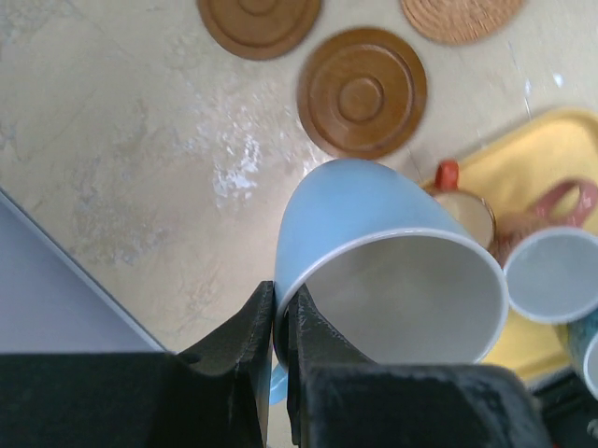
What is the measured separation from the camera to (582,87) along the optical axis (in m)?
0.28

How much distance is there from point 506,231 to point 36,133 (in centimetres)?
46.9

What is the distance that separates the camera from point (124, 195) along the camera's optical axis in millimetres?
392

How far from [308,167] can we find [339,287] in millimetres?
173

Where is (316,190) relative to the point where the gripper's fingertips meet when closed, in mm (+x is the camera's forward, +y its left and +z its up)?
(16, -14, 41)

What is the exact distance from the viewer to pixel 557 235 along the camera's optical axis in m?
0.24

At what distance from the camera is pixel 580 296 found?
0.25 metres

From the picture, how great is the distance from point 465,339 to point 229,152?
0.914 ft

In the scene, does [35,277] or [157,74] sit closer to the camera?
[157,74]

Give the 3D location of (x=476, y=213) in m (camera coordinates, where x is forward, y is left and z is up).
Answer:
(0.272, -0.130, 0.010)

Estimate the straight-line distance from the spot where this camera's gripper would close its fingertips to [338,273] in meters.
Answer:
0.06

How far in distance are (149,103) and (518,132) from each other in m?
0.33

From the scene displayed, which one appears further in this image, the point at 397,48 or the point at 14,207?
the point at 14,207

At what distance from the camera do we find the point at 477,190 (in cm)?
31.8

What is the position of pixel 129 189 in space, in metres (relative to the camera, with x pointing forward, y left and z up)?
(0.388, 0.187, 0.040)

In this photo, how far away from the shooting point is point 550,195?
0.28 metres

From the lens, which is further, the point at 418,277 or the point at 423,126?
the point at 423,126

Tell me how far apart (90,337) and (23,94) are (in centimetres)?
28.4

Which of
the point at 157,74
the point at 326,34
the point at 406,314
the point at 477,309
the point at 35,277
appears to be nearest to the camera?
the point at 477,309

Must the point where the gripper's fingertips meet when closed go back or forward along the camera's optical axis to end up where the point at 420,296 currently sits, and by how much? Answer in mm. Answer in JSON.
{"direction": "forward", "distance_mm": 21}

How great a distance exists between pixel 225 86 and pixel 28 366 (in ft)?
1.11

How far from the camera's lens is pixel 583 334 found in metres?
0.24

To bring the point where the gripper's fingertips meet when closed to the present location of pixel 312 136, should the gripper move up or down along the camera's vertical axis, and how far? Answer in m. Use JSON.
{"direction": "up", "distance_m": 0.106}

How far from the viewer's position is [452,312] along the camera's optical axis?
150 mm

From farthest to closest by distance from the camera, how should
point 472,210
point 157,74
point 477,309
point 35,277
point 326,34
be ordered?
point 35,277 → point 157,74 → point 326,34 → point 472,210 → point 477,309

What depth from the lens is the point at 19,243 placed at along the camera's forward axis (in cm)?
45.2

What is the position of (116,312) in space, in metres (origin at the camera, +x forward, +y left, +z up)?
(0.469, 0.243, -0.111)
